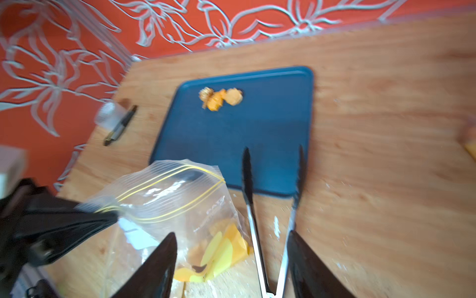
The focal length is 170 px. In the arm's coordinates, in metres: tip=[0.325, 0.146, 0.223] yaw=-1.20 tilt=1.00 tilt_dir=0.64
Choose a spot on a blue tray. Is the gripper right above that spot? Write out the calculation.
Blue tray: pixel (266, 124)
Going straight down, the gripper lands at: (282, 239)
Gap right in the image ≈ -0.006 m
Gap up in the image ≈ 0.202 m
Image right, in the arm's axes = (cos(yaw), sin(yaw)) = (cos(-1.20), sin(-1.20)) = (0.362, -0.932)
Image up, in the arm's axes = (-sin(yaw), cos(yaw)) = (0.932, 0.362)
Move = gap right × image right + gap up × image up = -0.006 × (0.362, -0.932) + 0.202 × (0.932, 0.362) = (0.186, 0.079) m
New position = tip + move = (0.325, 0.146) + (0.186, 0.079) = (0.511, 0.225) m
Distance to move = √(0.186² + 0.079²) = 0.202 m
Lined up (within 0.02 m)? 0.202 ≥ 0.02, so no
